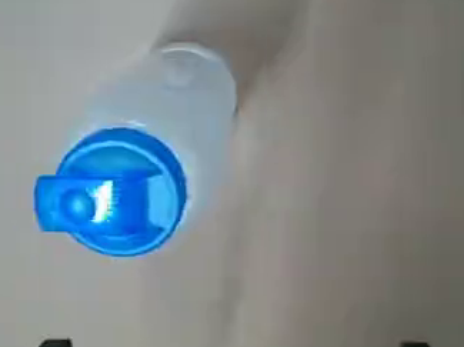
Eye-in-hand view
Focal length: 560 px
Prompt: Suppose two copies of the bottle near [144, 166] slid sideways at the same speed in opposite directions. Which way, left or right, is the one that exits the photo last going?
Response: right

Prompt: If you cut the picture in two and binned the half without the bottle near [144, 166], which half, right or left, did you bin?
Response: right

